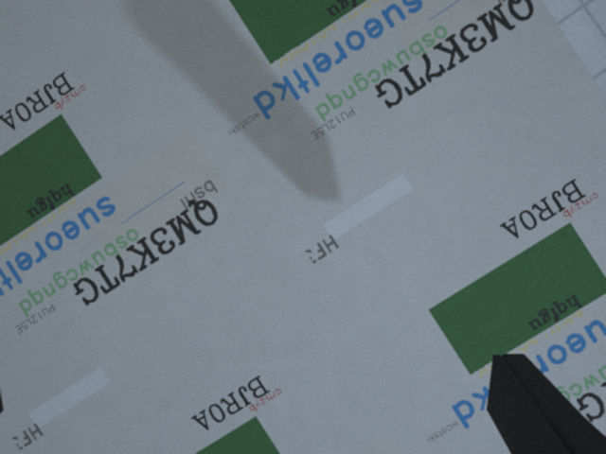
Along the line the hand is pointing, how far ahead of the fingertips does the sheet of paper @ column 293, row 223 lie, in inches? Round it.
That'd be 2 in.
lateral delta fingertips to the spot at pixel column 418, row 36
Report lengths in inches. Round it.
Should be 2 in right.
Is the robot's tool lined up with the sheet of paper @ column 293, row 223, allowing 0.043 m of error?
yep
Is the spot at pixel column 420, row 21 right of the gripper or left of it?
I'm going with right.
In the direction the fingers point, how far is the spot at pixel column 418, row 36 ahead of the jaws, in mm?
It's 56 mm.
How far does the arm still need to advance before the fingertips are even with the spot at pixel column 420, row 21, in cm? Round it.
That'd be 6 cm.
